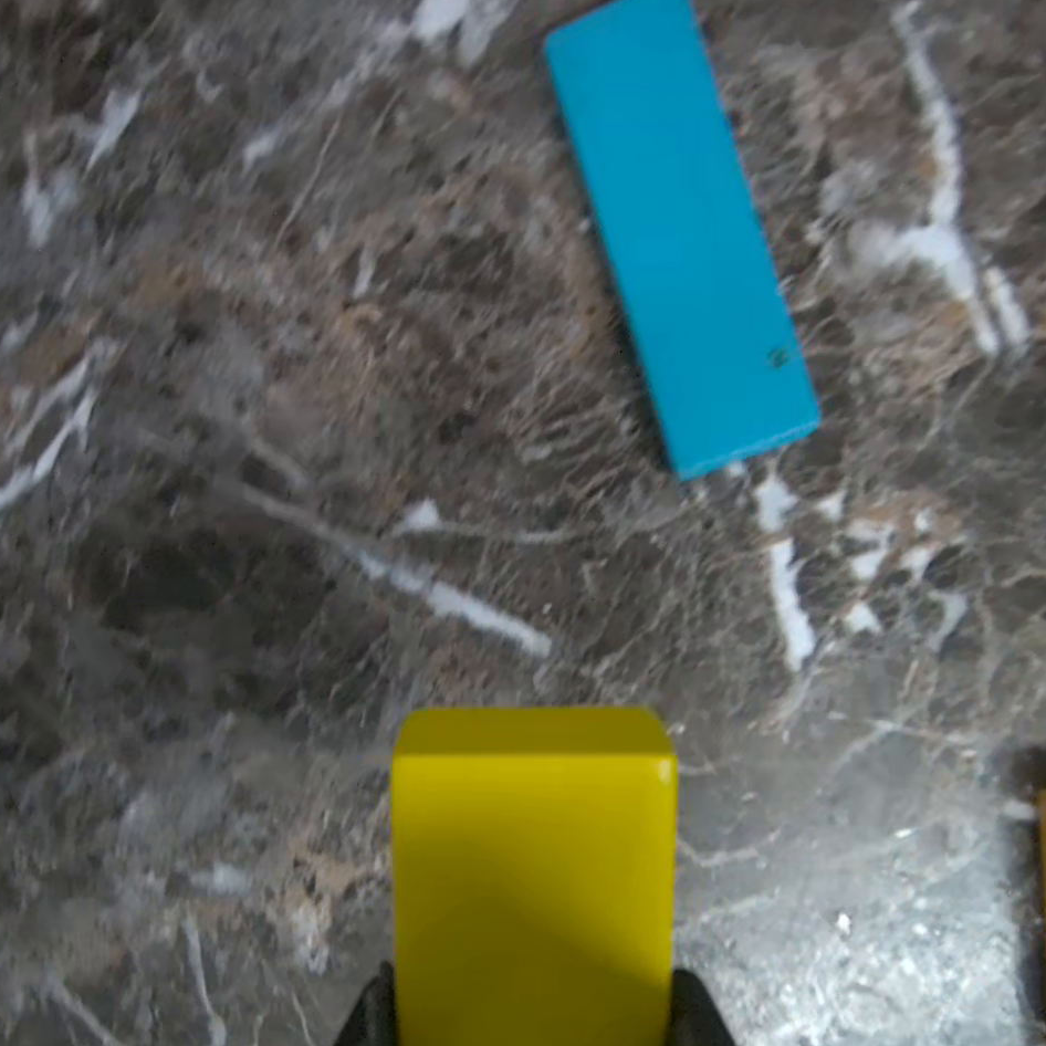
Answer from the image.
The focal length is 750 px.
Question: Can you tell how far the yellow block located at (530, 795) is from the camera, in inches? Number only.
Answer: 3.0

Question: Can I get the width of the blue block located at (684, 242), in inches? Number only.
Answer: 1.1

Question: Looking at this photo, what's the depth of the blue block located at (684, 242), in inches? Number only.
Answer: 5.8

